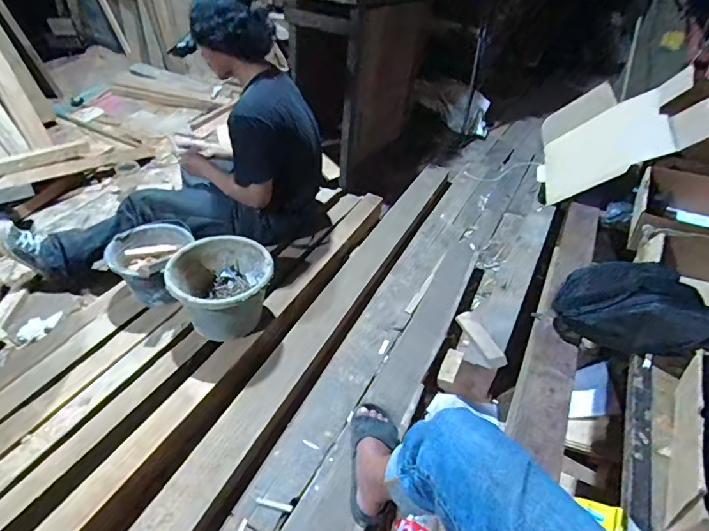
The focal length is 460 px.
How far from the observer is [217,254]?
1.365 meters

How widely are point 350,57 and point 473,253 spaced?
93.8 cm

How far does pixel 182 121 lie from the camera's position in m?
2.622

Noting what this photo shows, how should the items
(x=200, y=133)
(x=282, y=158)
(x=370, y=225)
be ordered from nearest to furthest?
(x=282, y=158) < (x=370, y=225) < (x=200, y=133)

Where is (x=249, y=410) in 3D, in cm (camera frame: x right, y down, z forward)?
(-26.7, 36.7, 116.2)

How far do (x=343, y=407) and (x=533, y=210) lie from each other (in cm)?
115.9

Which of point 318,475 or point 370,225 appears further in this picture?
point 370,225

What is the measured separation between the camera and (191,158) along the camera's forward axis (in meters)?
1.556

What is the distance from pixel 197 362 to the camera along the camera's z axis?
1.246 meters

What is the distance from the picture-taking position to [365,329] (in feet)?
4.929

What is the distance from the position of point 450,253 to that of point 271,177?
79.9 cm

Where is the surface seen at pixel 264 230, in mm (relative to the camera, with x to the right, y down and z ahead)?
(-305, -119, 1541)

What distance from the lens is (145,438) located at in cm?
111.5

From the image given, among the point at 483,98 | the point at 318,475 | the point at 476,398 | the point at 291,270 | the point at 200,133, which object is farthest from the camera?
the point at 483,98

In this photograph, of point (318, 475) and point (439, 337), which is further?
point (439, 337)

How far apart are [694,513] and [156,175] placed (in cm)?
220.9

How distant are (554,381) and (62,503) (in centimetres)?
103.6

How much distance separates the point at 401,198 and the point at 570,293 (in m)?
1.198

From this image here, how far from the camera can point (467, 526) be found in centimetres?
51.3

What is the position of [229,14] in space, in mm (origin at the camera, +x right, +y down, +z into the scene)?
(-355, -714, 1299)

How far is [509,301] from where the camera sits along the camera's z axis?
55.19 inches

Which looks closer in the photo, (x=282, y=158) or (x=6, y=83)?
(x=282, y=158)

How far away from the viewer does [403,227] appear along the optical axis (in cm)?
192.3
